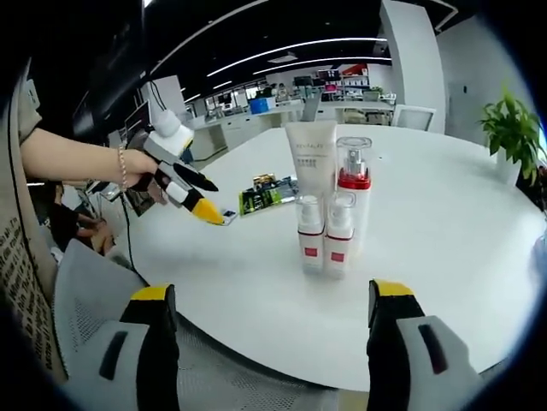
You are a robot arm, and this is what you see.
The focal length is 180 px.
Input: I need to know which of the surface at [302, 52] and the surface at [331, 245] is farther from the camera. Reply in plain English.
Output: As for the surface at [302, 52] and the surface at [331, 245], the farther away is the surface at [302, 52].
Input: I need to know which of the surface at [330, 168] and the surface at [355, 84] is farther from the camera. Reply in plain English.
Output: As for the surface at [330, 168] and the surface at [355, 84], the farther away is the surface at [355, 84].
Input: I need to know which of the surface at [255, 306] and the surface at [304, 61] is farther from the camera. Reply in plain English.
Output: As for the surface at [255, 306] and the surface at [304, 61], the farther away is the surface at [304, 61].
Input: So is the surface at [404, 173] further from the camera than 80 centimetres, would you say? Write 1 for yes and 0 for no.
Output: 0
Input: what is distance between the surface at [330, 168] and the surface at [404, 173]
Reply in plain English.
Output: Measured in 3D, the distance from the surface at [330, 168] to the surface at [404, 173] is 36.3 centimetres.
Input: Estimate the distance that separates the surface at [331, 245] and the surface at [355, 84]. Reply in plain English.
Output: Going straight from the surface at [331, 245] to the surface at [355, 84] covers 584.0 centimetres.
